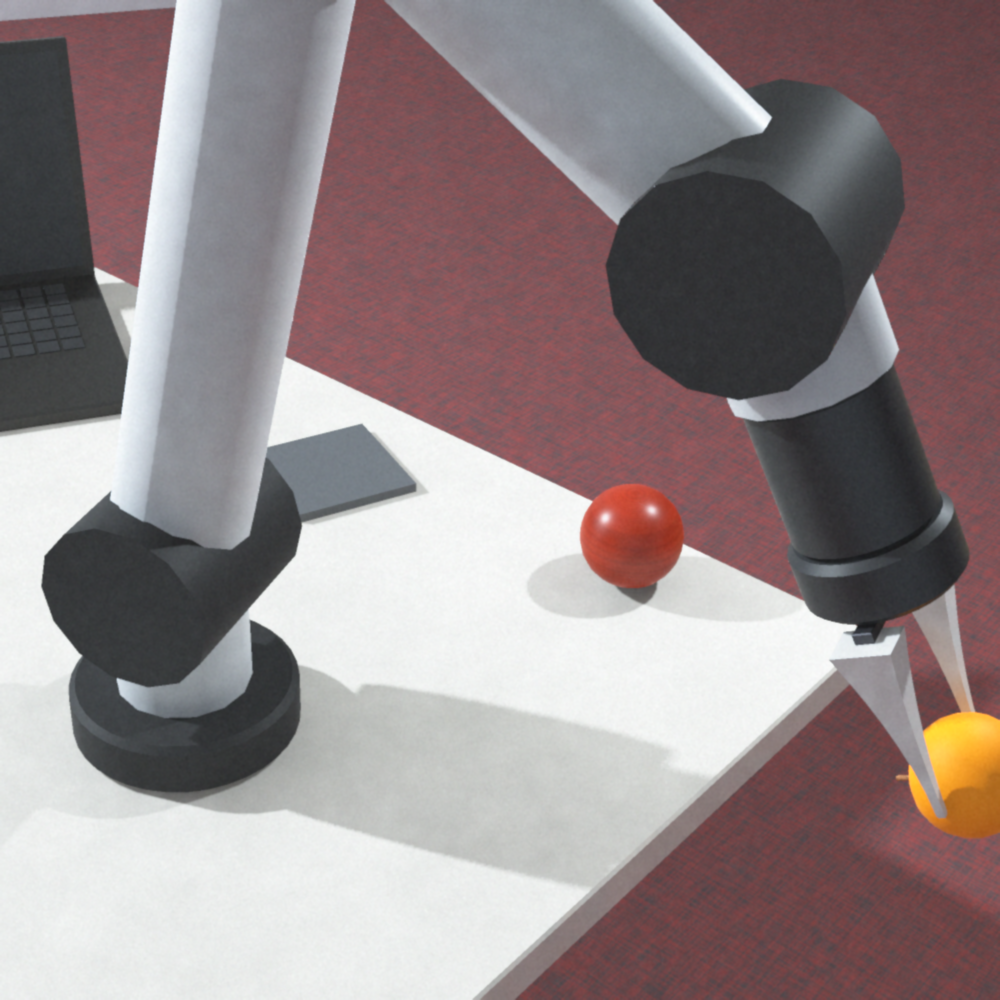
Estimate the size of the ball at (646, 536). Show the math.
Physical size ≈ 6.8 cm
Edges: (579, 536), (683, 536)
Apparent size = 683 - 579 = 104 px
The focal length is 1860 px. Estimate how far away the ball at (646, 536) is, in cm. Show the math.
Distance from the camera = focal length · physical size / apparent size = 1860 · 6.8 / 104 = 121.6 cm
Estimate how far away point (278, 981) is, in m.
0.95
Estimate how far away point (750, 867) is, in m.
2.19
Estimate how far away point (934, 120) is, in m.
4.11
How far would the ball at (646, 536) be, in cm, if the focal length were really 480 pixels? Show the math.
Distance from the camera = focal length · physical size / apparent size = 480 · 6.8 / 104 = 31.4 cm
